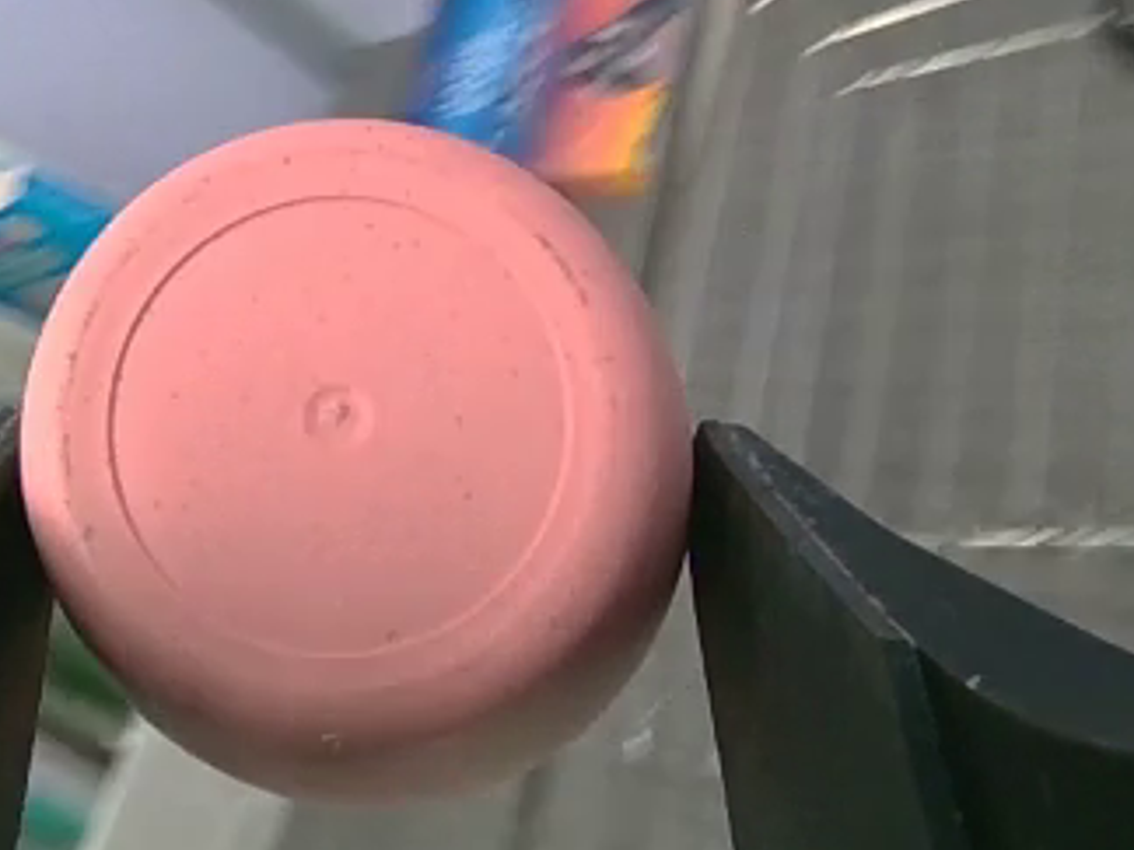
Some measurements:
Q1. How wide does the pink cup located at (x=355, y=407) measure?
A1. Approximately 5.7 cm.

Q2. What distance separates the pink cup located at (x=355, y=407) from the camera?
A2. Approximately 11.7 cm.

